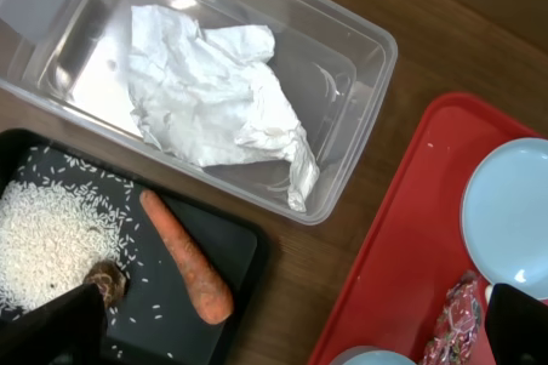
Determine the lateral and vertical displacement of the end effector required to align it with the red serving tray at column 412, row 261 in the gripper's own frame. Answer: Right: 128 mm, then down: 219 mm.
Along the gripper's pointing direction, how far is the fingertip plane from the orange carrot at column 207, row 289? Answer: 212 mm.
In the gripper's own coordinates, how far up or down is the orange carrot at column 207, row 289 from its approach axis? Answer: Down: 198 mm.
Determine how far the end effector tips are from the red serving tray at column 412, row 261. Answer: 376 mm.
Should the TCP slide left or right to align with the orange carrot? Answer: Left.
